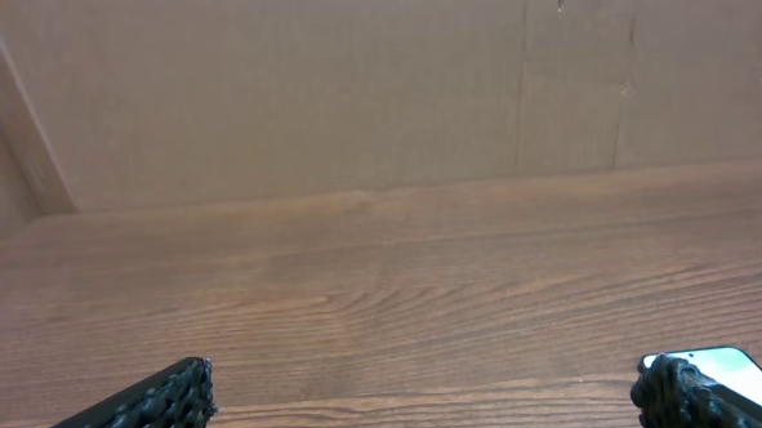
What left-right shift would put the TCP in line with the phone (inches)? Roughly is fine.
9 right

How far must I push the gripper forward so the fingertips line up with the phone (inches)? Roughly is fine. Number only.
6

